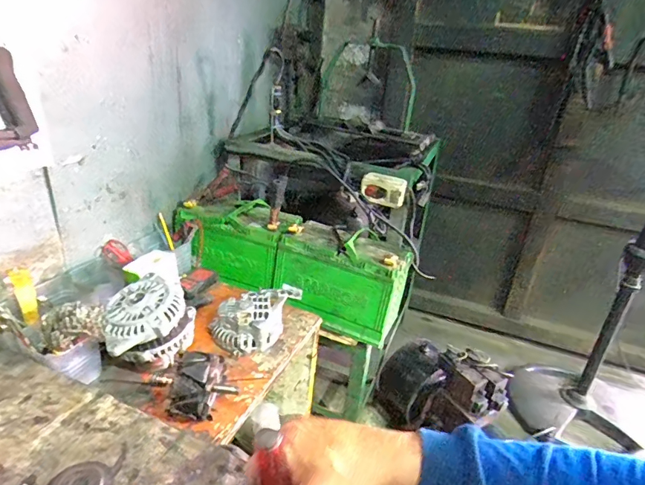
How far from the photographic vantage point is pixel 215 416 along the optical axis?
0.68 meters

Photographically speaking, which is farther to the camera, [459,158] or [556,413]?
[459,158]

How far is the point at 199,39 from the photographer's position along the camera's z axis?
1069mm

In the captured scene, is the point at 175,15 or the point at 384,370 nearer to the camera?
the point at 175,15

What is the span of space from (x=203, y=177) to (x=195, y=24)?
15.67 inches

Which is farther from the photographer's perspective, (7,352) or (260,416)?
(260,416)

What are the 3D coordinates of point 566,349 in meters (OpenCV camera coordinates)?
(0.949, 0.418, 1.642)

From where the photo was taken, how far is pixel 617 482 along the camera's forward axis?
0.31 meters

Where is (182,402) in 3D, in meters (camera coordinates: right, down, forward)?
(-0.212, 0.242, 0.638)

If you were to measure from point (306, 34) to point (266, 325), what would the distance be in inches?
44.52

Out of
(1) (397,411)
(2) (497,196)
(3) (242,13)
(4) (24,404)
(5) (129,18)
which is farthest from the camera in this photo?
(2) (497,196)

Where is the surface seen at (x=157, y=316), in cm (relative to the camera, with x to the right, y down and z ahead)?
(-27.7, 12.4, 71.0)

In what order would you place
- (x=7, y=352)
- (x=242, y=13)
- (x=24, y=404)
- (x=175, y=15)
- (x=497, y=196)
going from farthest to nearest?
(x=497, y=196) → (x=242, y=13) → (x=175, y=15) → (x=7, y=352) → (x=24, y=404)

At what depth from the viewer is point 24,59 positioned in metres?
0.69

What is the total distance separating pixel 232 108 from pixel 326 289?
2.126 feet

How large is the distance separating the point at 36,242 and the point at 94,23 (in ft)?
1.40

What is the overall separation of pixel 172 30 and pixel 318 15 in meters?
0.75

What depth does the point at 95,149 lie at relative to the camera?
0.86 meters

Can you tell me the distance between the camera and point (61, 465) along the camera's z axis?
0.52 metres

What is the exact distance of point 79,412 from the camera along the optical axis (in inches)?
23.07

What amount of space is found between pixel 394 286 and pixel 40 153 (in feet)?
2.46

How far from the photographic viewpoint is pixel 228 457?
1.794ft

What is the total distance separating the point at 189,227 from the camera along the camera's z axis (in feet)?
3.45
